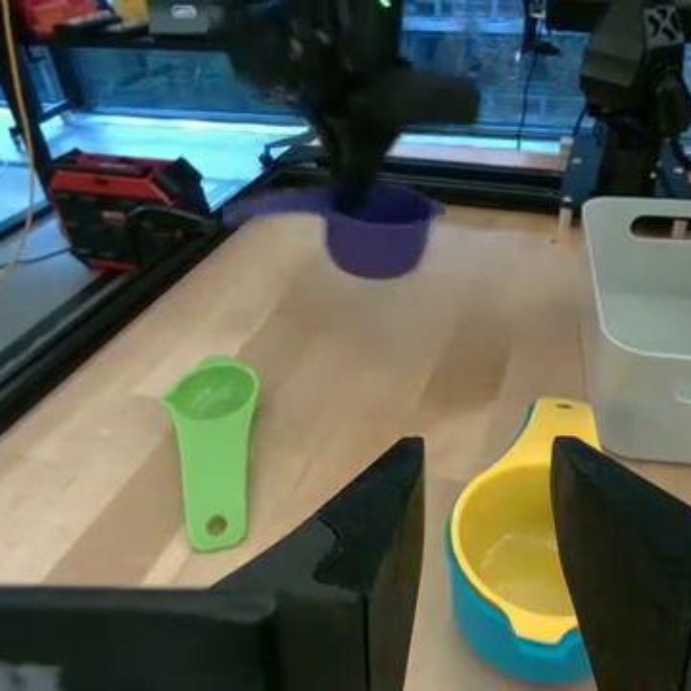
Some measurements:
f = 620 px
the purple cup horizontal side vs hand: left
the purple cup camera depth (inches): 16.5
